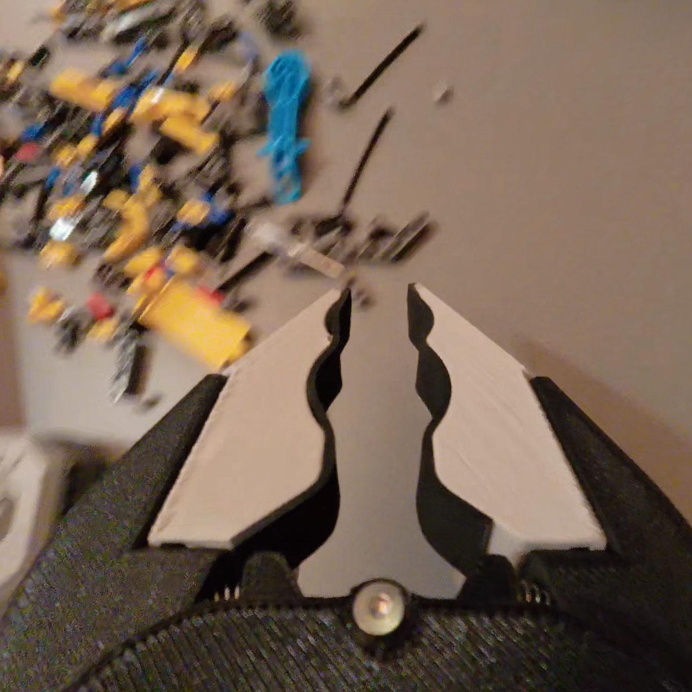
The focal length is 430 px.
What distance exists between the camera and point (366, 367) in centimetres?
20.5

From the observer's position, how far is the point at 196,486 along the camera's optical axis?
0.243 feet

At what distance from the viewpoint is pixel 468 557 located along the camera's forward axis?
7.2 cm

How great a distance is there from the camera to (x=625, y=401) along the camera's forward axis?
0.580 feet

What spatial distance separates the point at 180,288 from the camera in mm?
228

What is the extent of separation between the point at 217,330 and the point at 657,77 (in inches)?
10.46

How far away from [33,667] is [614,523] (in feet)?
0.26

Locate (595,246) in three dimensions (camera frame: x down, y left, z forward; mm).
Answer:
(-48, -121, 196)

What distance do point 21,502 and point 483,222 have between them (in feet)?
0.76

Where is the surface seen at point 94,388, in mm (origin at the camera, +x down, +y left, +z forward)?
(21, 123, 230)

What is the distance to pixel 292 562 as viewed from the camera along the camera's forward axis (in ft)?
0.24

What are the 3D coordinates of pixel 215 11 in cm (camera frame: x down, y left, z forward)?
(-21.9, 8.3, 28.6)

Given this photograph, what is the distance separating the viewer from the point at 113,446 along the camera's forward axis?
22.0cm

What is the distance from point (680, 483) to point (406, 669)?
175 mm

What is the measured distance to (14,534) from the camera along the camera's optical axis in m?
0.18

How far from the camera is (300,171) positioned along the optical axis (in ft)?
0.79
